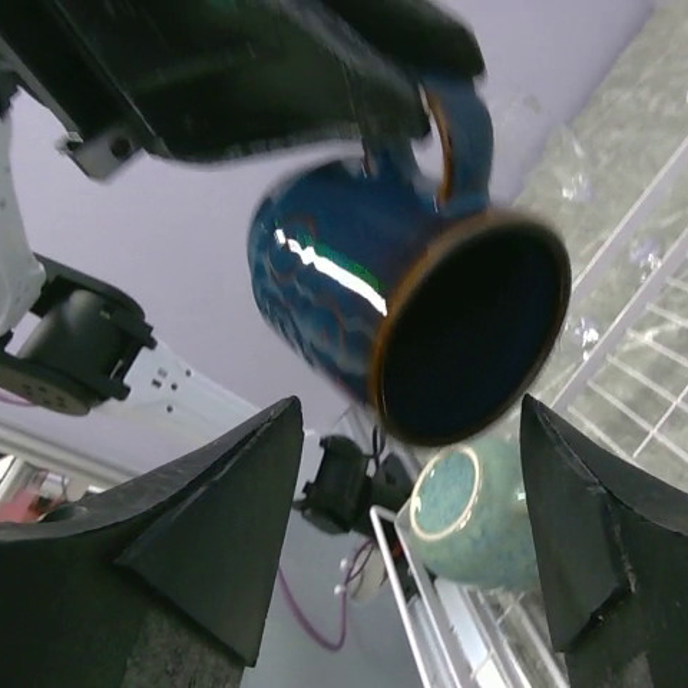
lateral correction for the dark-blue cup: Right 0.004 m.
